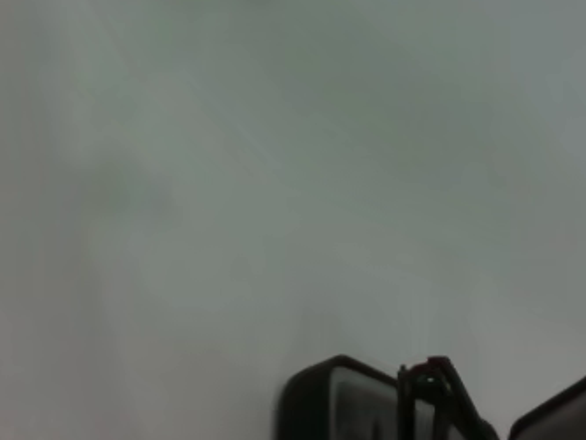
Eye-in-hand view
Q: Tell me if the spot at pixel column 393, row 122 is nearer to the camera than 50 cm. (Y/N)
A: Y
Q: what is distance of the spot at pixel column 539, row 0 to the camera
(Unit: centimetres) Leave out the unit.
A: 42.6
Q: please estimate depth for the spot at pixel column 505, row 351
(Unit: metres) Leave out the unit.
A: 0.307
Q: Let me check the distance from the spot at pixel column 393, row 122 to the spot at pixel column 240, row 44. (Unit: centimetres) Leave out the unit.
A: 6.3
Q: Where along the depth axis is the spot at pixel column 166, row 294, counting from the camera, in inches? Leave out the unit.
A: 8.3
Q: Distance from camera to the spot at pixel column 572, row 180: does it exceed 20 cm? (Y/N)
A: Y
